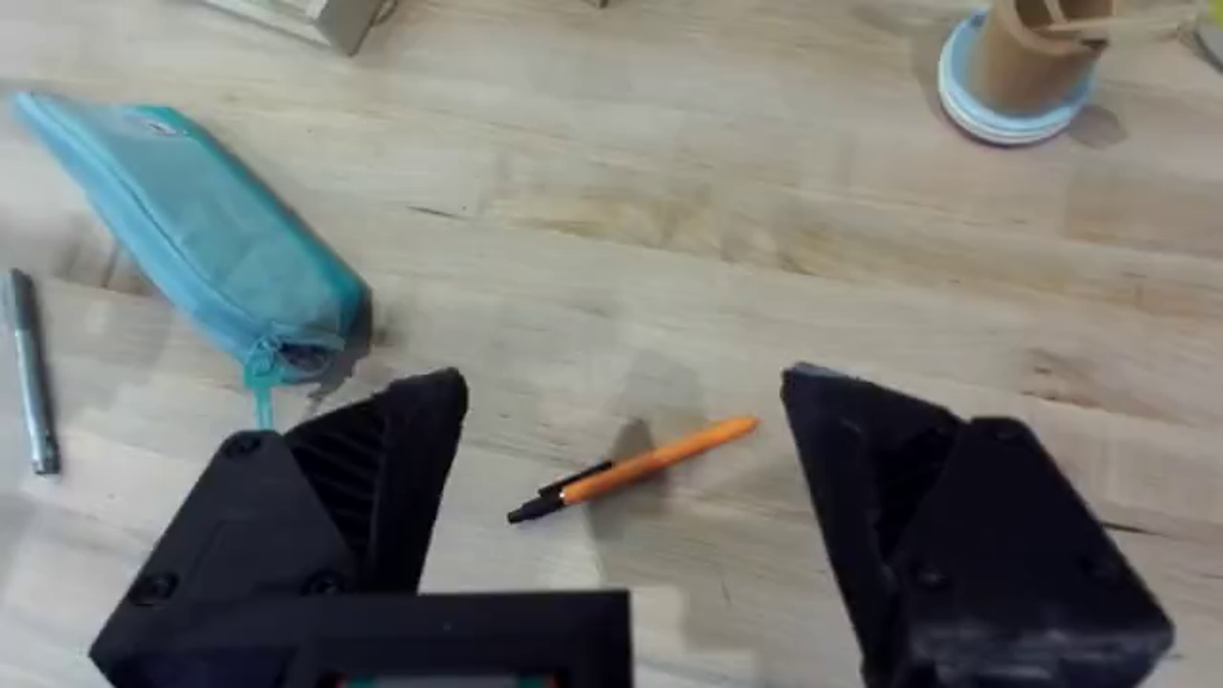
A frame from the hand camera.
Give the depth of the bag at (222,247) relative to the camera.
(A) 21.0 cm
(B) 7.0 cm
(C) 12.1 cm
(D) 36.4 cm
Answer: (D)
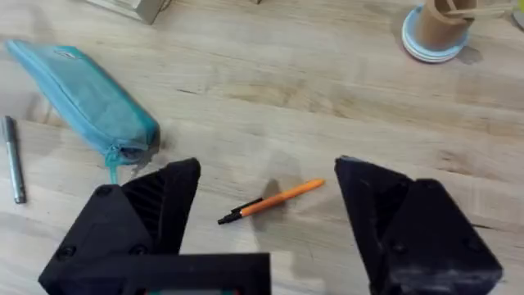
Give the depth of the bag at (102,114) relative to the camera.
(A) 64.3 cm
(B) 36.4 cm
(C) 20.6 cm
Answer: (B)
